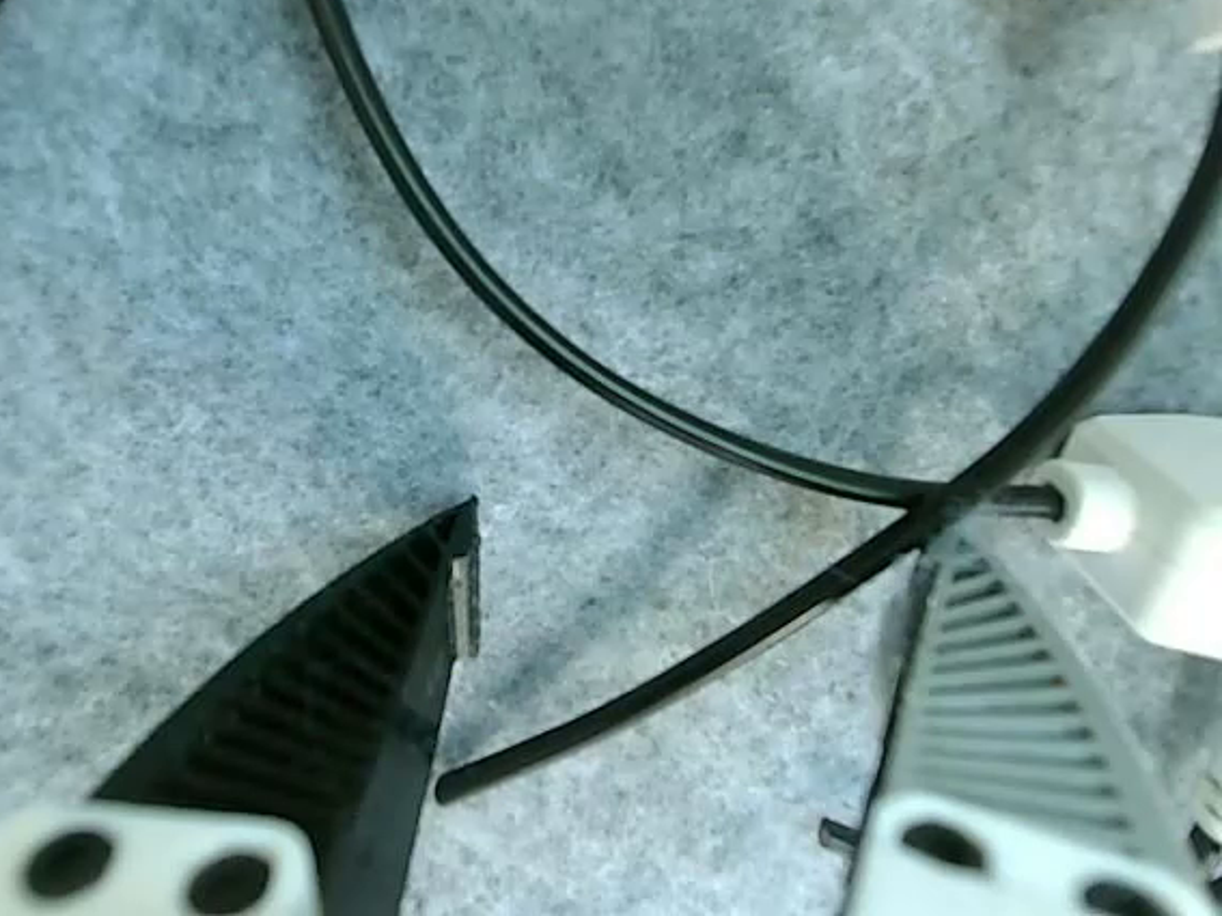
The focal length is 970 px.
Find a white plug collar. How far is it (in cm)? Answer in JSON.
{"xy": [1098, 507], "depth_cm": 11.2}
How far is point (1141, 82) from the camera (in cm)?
11.6
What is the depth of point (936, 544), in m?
0.107
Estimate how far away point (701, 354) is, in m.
0.122
